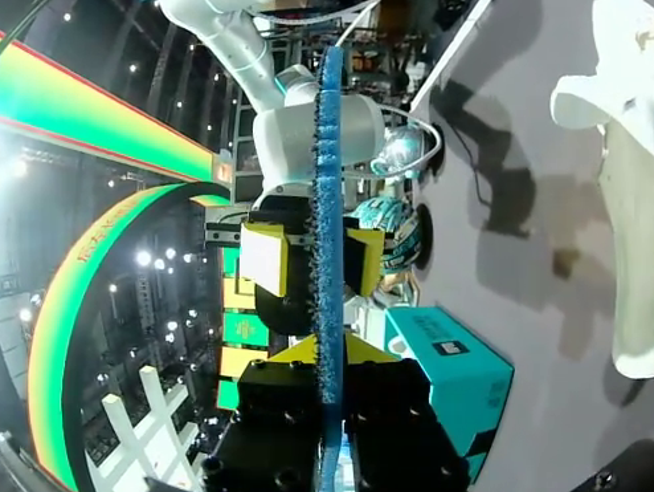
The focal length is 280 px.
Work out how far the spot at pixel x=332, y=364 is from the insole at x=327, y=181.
~5.2 centimeters.
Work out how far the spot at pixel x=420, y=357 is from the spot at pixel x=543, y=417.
~22.6 centimeters.
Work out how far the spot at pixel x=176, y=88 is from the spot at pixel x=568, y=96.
~654.6 centimeters.
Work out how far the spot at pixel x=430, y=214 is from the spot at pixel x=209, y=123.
~680.1 centimeters.
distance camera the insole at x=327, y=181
~7.8 centimeters.
